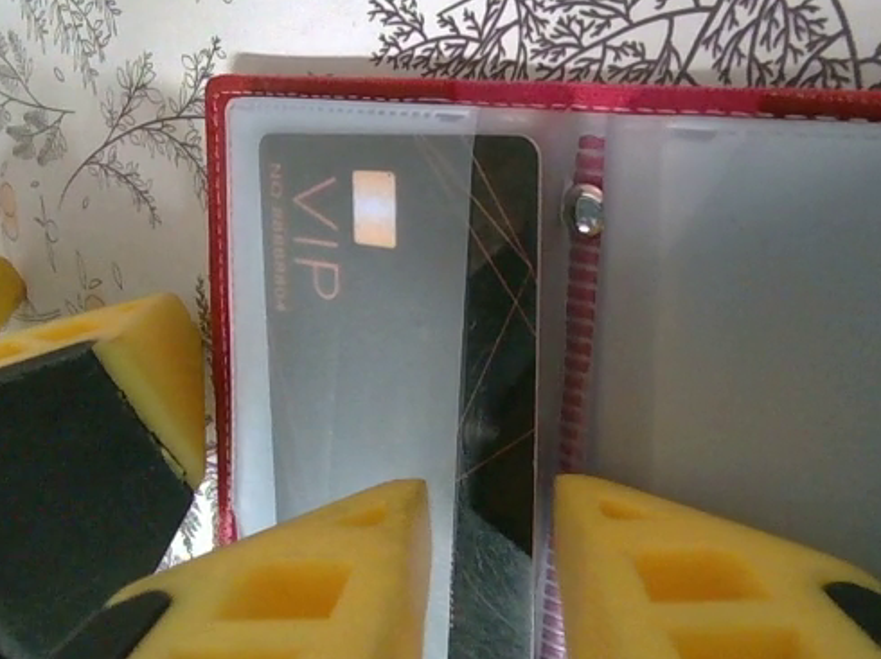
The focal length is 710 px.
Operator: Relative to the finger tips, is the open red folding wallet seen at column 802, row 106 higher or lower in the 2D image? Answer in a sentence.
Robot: In the 2D image, the open red folding wallet seen at column 802, row 106 appears higher than the finger tips.
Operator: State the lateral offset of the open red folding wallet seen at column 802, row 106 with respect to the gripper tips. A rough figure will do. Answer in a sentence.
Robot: The side offset from the fingertips to the open red folding wallet seen at column 802, row 106 works out to 34 millimeters to the right.
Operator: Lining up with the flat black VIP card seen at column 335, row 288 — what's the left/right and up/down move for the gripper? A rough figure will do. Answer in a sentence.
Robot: The end effector points straight at the flat black VIP card seen at column 335, row 288 after shifting 27 millimeters to the left and 13 millimeters up.
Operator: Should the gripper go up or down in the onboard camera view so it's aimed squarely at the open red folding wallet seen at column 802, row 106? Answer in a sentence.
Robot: In the camera picture, the vertical way to aim at the open red folding wallet seen at column 802, row 106 is up.
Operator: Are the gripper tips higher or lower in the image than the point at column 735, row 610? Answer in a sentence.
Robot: The gripper tips are higher in the image.
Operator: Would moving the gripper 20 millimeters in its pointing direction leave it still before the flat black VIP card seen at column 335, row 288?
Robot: Yes
